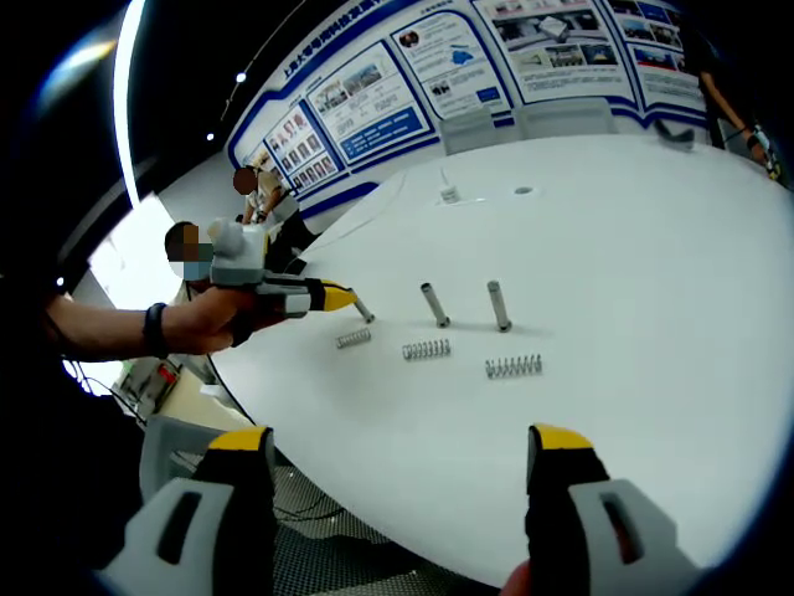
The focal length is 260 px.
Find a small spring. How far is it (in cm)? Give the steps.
Position in the image: (431, 348)
Edges: (402, 352), (449, 346)
Span in the image = √((449 - 402)² + (352 - 346)²) = 47 px
Actual span ≈ 5.4 cm
Depth = focal length · actual span / span in the image = 260 · 5.4 / 47 = 29.9 cm
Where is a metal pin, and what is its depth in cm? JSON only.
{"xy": [442, 319], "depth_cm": 29.6}
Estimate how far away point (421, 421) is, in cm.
22.4
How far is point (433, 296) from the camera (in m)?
0.28
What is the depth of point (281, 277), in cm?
31.7
